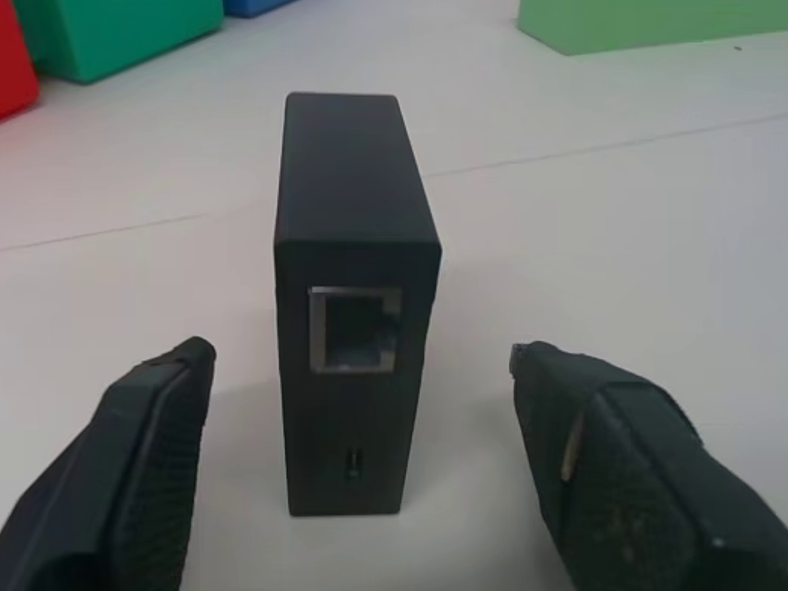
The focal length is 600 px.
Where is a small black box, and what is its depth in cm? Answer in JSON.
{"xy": [356, 241], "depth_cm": 7.5}
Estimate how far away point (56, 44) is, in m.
0.290
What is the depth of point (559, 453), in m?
0.081
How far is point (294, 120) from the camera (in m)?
0.108
